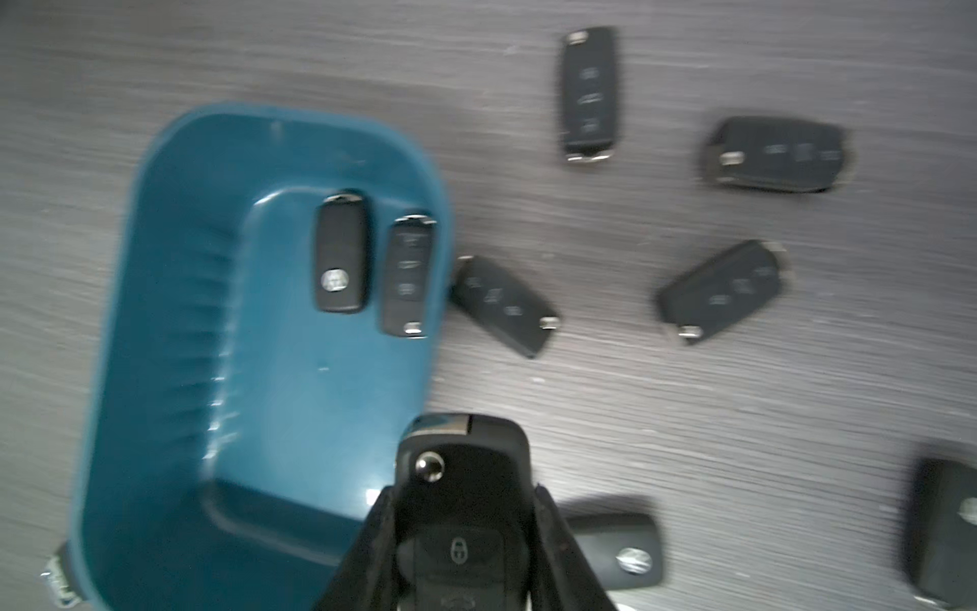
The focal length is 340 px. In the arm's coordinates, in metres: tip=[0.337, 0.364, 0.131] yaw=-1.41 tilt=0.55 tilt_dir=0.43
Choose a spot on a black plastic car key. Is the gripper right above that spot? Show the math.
Black plastic car key: pixel (462, 459)
Going straight down, the gripper lands at: (478, 502)
Offset right in the image ≈ 0.000 m
Offset up in the image ≈ 0.017 m
Image right, in the arm's axes = (cos(yaw), sin(yaw)) = (cos(-1.41), sin(-1.41)) = (0.160, -0.987)
Image up, in the arm's axes = (-sin(yaw), cos(yaw)) = (0.987, 0.160)
Move = offset right · image right + offset up · image up = 0.000 · (0.160, -0.987) + 0.017 · (0.987, 0.160) = (0.017, 0.003) m
Goal = tip + move = (0.337, 0.364) + (0.017, 0.003) = (0.354, 0.367) m
Distance to move = √(0.017² + 0.003²) = 0.017 m
Lined up (within 0.02 m)? 0.017 < 0.02, so yes
